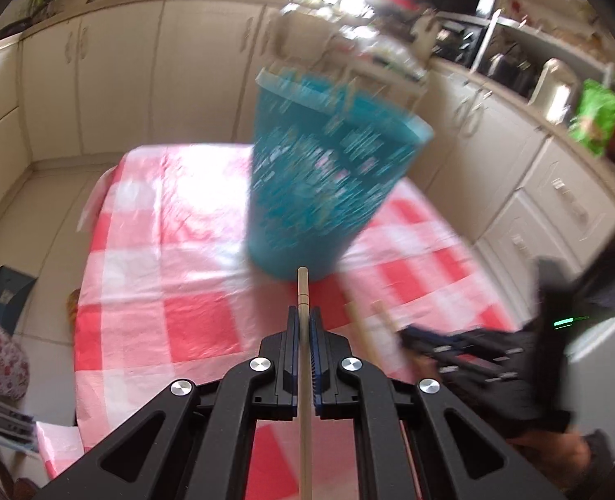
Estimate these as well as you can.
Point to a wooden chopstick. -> (302, 289)
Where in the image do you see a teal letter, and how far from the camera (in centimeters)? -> not found
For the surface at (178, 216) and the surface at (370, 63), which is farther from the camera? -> surface at (370, 63)
